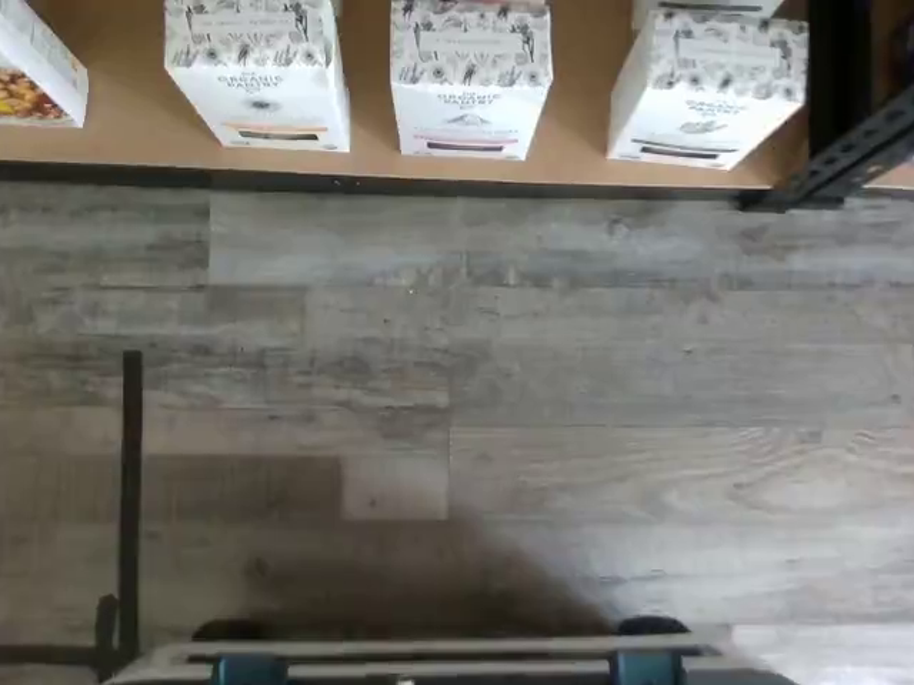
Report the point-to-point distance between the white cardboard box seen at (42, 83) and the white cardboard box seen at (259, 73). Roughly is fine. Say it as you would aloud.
nine inches
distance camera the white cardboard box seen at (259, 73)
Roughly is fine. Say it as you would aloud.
twenty-six inches
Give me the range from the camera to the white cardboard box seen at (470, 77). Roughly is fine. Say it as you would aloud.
twenty-six inches
